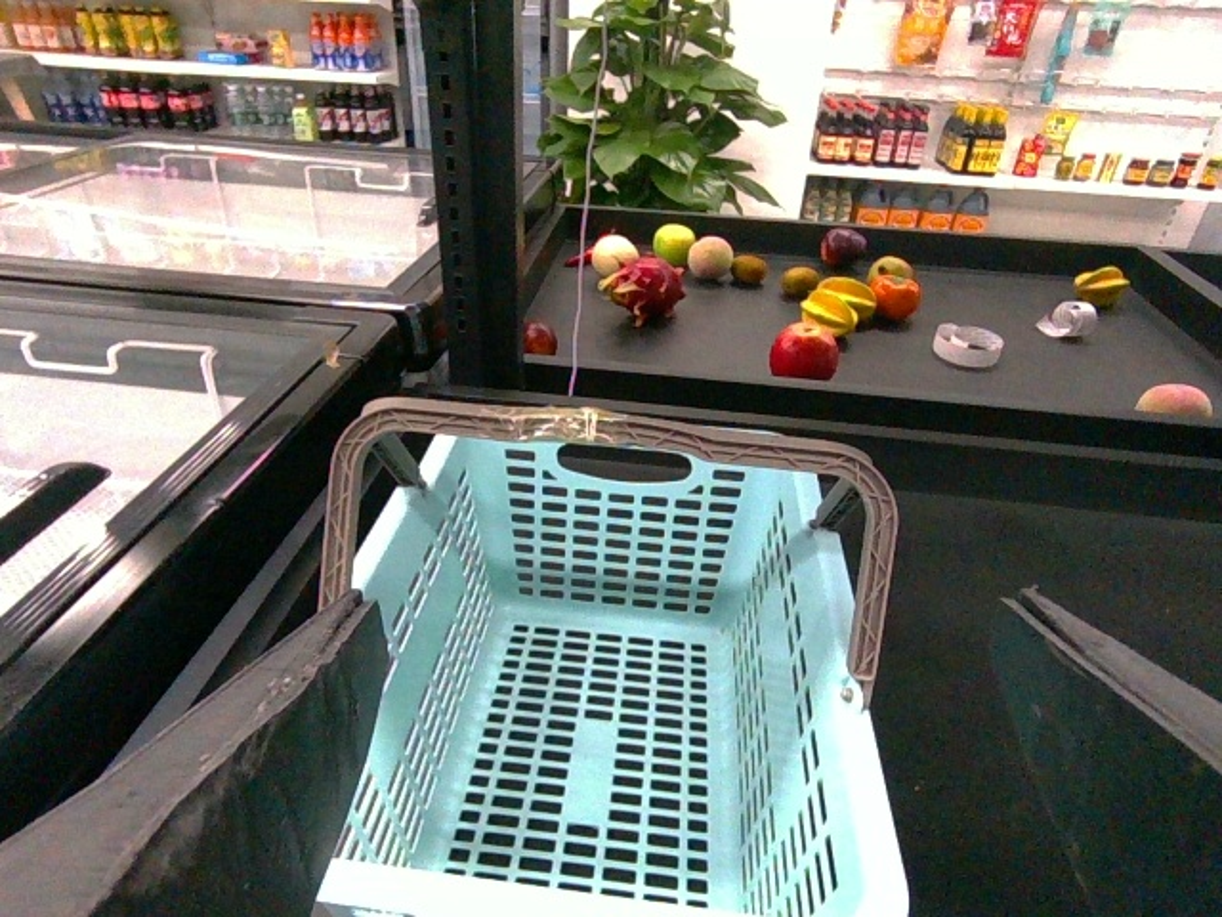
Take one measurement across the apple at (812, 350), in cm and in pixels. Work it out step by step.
Physical size ≈ 9.4 cm
Edges: (772, 346), (839, 354)
Apparent size = √((839 - 772)² + (354 - 346)²) = 67 px
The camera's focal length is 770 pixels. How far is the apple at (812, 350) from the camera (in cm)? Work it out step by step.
Distance from the camera = focal length × physical size / apparent size = 770 × 9.4 / 67 = 108.0 cm
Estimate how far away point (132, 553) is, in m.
0.518
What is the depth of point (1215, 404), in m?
1.141
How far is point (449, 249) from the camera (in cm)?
83.1
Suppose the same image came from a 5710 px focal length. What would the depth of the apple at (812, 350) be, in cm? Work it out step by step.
Distance from the camera = focal length × physical size / apparent size = 5710 × 9.4 / 67 = 801.1 cm
